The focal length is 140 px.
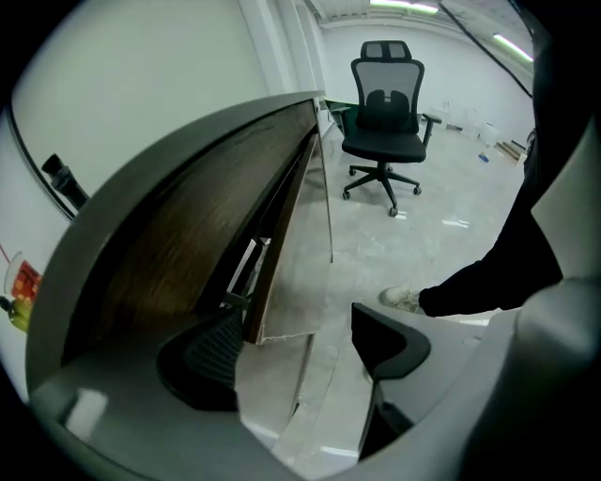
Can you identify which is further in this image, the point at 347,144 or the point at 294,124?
the point at 347,144

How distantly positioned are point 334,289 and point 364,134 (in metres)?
0.980

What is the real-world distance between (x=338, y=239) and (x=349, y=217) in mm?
187

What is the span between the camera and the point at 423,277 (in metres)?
0.560

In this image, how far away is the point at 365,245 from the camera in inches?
29.87

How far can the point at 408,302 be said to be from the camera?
1.736 feet

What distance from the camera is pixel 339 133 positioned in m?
1.936

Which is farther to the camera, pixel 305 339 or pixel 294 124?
pixel 305 339

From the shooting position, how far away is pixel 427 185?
0.852 meters

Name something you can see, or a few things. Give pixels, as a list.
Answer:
- cabinet door (299, 249)

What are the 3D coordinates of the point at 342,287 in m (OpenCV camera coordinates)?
(0.211, 0.244, 0.662)

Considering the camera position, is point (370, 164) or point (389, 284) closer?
point (389, 284)

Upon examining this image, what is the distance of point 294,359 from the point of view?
0.375 metres

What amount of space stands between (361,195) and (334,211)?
251mm

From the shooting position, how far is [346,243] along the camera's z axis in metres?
0.802

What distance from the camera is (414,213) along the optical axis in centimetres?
76.7

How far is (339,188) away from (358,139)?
1.391ft

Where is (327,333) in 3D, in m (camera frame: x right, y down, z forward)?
(0.123, 0.422, 0.558)
